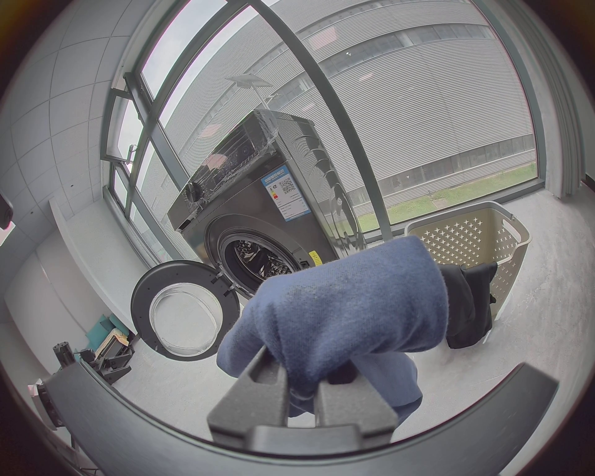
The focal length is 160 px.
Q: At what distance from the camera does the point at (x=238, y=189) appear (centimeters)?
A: 36.0 cm or so.
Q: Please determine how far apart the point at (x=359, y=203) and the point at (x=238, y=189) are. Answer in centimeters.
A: Just about 88.0 cm.
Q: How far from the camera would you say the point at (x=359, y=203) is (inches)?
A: It's 40.6 in away.
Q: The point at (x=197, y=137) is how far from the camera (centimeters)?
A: It's 112.1 cm away.
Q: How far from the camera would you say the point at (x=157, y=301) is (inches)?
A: 18.0 in from the camera.
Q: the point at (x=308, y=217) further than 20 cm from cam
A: Yes.
